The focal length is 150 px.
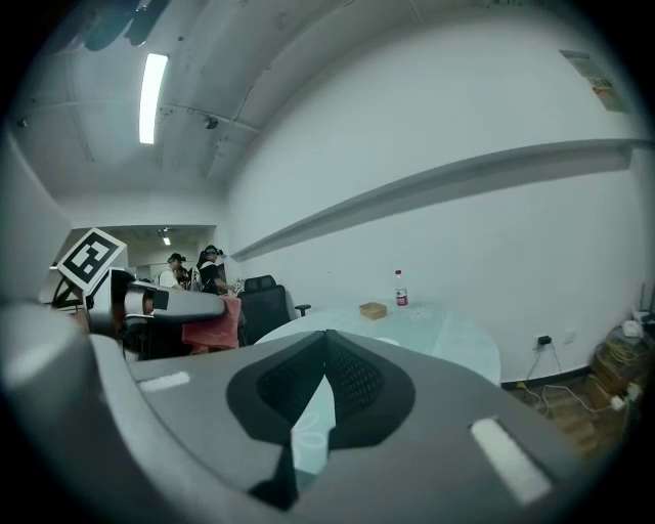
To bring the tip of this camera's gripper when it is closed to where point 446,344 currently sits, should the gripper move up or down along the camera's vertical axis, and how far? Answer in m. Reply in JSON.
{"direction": "down", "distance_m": 0.244}

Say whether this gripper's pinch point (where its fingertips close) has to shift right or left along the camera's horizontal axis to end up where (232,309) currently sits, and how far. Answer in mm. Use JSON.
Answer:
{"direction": "left", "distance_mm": 104}

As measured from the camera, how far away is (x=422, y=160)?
71.7 cm

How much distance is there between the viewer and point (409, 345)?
0.486 meters

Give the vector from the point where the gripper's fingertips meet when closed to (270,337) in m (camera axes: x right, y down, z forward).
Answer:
(-0.307, 0.375, 0.656)

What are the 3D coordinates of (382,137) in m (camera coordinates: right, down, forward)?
(0.356, -0.802, 0.839)

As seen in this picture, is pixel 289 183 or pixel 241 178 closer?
pixel 289 183

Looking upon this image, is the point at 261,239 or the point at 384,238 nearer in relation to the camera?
the point at 384,238

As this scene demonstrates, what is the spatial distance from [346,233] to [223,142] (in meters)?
2.597

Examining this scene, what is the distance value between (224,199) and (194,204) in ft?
2.202

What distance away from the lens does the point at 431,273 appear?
2.873 feet

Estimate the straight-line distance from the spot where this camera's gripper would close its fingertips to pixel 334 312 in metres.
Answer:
0.981

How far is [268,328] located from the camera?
1.601 metres

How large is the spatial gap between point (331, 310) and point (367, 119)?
1.423 metres

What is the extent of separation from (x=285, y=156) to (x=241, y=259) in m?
2.147

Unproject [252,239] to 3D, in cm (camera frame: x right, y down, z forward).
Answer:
(-109.8, -27.3, 209.4)

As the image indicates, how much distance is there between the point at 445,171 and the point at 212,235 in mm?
4293

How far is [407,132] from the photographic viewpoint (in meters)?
0.732

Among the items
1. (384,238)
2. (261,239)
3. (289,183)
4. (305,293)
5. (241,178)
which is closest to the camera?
(384,238)

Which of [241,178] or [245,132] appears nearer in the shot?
[245,132]

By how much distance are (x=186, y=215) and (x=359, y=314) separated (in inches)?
145.20

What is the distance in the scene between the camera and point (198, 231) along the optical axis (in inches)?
142.27

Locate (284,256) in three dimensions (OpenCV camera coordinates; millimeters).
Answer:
(-547, -31, 1864)

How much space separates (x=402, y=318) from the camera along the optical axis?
28.27 inches

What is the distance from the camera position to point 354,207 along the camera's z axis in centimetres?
120.3

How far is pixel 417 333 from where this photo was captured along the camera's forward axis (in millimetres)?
552

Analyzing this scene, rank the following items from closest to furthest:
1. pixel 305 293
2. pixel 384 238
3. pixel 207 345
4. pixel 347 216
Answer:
pixel 207 345, pixel 384 238, pixel 347 216, pixel 305 293
